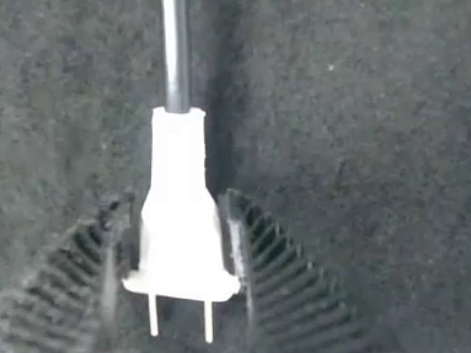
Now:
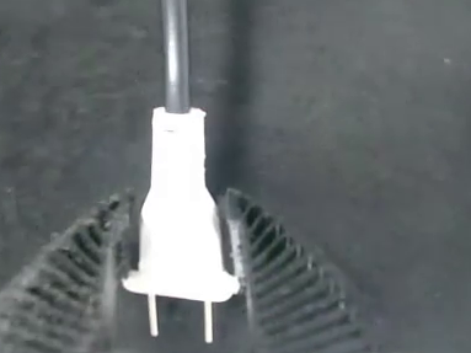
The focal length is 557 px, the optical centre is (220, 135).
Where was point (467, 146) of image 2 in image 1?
out of view
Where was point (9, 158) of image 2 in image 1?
[108, 108]
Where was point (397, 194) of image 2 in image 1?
out of view
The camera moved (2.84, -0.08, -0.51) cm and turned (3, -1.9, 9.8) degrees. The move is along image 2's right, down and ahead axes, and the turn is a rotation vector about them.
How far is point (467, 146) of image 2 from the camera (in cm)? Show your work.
In image 1: out of view, so can't triangulate
Estimated depth ≈ 13.1 cm
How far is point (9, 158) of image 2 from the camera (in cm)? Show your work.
In image 1: (108, 108)
Lens distortion: small
Corrected for the turn = (108, 108) rotated by (-3, 1.9, -9.8) degrees = (127, 155)
Shift in x = 127 - 9 = 118 px
Pixels from centre = 127 - 220 = -93 px
Depth = (focal length * move right - pixels from centre * move ahead) / shift = (557 * 2.84 - (-93) * (-0.51)) / 118 = (1581.88 - 47.43) / 118 = 1534.45 / 118 = 13.0 cm
